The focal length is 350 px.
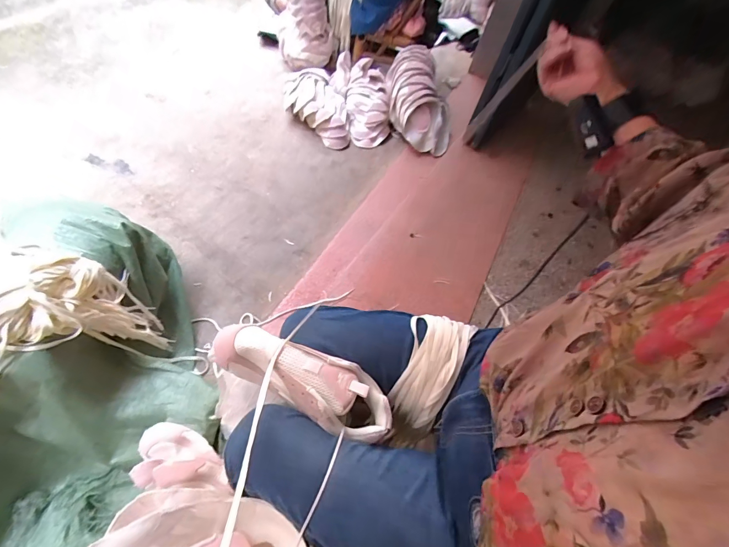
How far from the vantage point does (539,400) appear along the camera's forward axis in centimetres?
26.5

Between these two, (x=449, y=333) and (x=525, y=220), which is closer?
(x=449, y=333)

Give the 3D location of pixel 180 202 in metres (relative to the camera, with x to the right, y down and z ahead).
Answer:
(-0.643, -0.247, 1.210)

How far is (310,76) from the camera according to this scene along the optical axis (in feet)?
4.948

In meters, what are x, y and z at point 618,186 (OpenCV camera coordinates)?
(0.293, -0.100, 0.401)

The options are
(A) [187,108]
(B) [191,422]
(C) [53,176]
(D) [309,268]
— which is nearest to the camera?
(B) [191,422]

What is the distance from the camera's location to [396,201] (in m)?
1.428

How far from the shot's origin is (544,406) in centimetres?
25.8

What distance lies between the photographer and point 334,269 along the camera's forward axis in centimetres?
109.9

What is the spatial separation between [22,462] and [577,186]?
1911 mm

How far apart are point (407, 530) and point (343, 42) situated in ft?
6.514

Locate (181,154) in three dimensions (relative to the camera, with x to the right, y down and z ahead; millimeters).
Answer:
(-734, -478, 1390)

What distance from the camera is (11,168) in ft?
4.152

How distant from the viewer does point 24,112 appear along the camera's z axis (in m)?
1.442

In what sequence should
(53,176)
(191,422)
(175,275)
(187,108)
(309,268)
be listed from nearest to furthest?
(191,422)
(175,275)
(309,268)
(53,176)
(187,108)

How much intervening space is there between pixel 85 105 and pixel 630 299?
201.1 cm

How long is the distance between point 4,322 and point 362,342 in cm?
58.9

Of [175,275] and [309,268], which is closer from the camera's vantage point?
[175,275]

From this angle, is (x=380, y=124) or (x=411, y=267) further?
(x=380, y=124)

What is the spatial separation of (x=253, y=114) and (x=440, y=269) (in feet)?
3.615

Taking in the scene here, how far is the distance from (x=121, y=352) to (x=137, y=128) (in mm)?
1115

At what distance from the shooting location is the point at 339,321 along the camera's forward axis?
50.6 centimetres

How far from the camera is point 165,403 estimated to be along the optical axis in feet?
2.406
